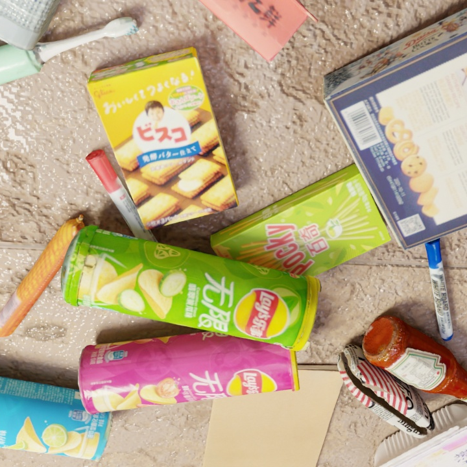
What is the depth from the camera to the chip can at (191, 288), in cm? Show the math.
Opposite edges: (63, 262), (315, 314)
Physical span across the view ~ 23.1 cm
Span in the image = sqrt((315 - 63)**2 + (314 - 262)**2) = 257 px
Focal length ~ 600 px
Distance from the camera = focal length * physical span / span in the image = 600 * 23.1 / 257 = 53.9 cm
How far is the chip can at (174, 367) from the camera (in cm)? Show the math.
Opposite edges: (78, 381), (295, 356)
Physical span across the view ~ 22.1 cm
Span in the image = sqrt((295 - 78)**2 + (381 - 356)**2) = 218 px
Distance from the camera = focal length * physical span / span in the image = 600 * 22.1 / 218 = 60.8 cm
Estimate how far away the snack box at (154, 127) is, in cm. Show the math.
Opposite edges: (139, 59), (185, 221)
Physical span across the view ~ 14.1 cm
Span in the image = sqrt((185 - 139)**2 + (221 - 59)**2) = 168 px
Distance from the camera = focal length * physical span / span in the image = 600 * 14.1 / 168 = 50.4 cm
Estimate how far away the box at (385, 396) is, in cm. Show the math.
Opposite edges: (339, 356), (433, 428)
Physical span across the view ~ 13.9 cm
Span in the image = sqrt((433 - 339)**2 + (428 - 356)**2) = 118 px
Distance from the camera = focal length * physical span / span in the image = 600 * 13.9 / 118 = 70.7 cm
